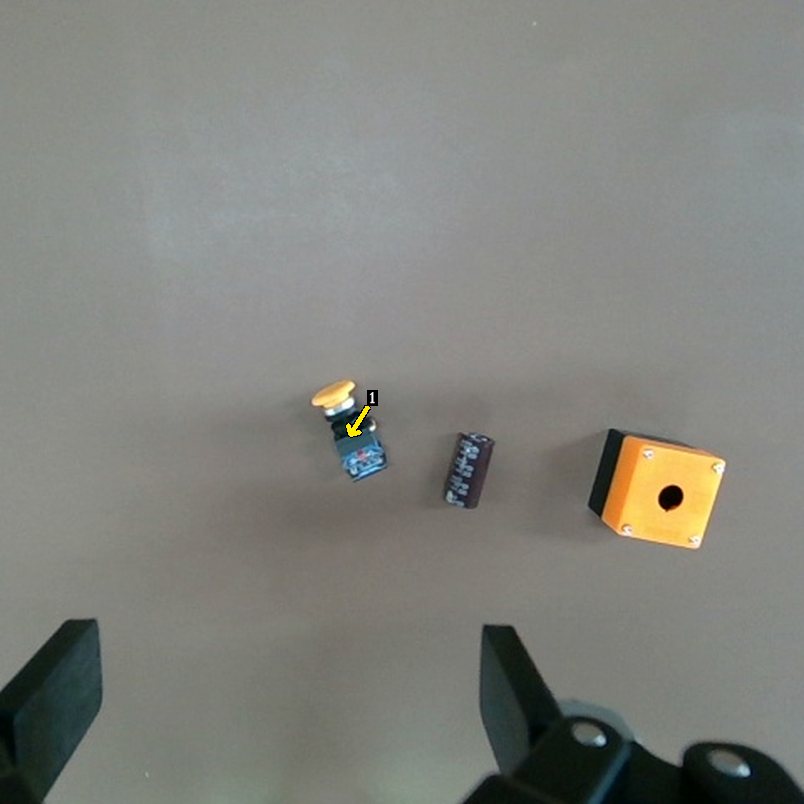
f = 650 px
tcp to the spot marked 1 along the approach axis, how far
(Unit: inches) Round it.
Approximately 15 inches
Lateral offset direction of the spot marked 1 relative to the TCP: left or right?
Right
